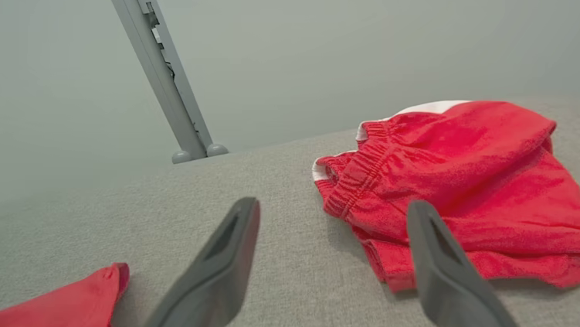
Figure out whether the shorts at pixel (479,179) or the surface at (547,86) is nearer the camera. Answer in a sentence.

Of the shorts at pixel (479,179) and the surface at (547,86), the one nearer the lens is the shorts at pixel (479,179).

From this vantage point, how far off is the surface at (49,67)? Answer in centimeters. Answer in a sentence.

The surface at (49,67) sits 69.9 cm from the camera.

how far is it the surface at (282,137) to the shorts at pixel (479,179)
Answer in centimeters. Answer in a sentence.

The estimated distance from the shorts at pixel (479,179) to the surface at (282,137) is 55.4 cm.

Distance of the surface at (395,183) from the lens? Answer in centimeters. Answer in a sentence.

The camera sees the surface at (395,183) at a depth of 19.9 cm.

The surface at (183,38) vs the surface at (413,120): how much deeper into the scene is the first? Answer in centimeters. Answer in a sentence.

Taking the surface at (413,120) as the reference, the surface at (183,38) is farther away by 38.4 cm.

